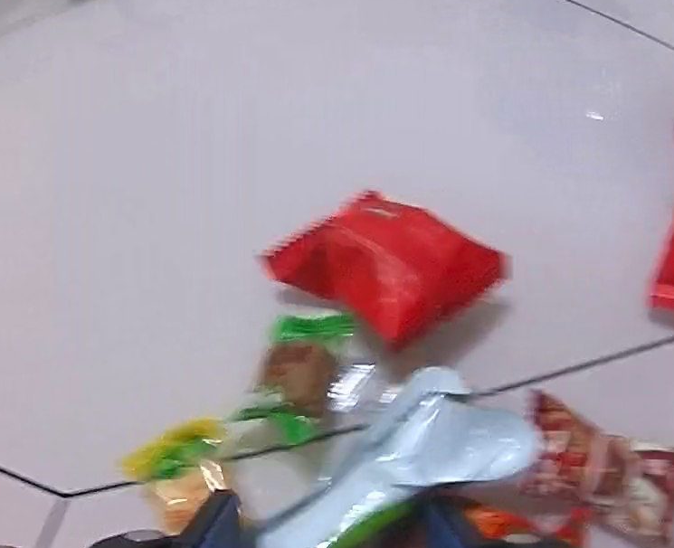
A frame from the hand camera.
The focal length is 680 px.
The nearer to the camera, of point (441, 27) and point (457, 202), is point (457, 202).
The nearer to the camera, of point (216, 45) and point (322, 493), is point (322, 493).
The nearer to the camera, of point (130, 117) and point (190, 32), is point (130, 117).
Point (47, 541) appears at a camera distance of 18.5 cm.
distance from point (47, 541) to point (216, 45) is roughly 26.6 cm
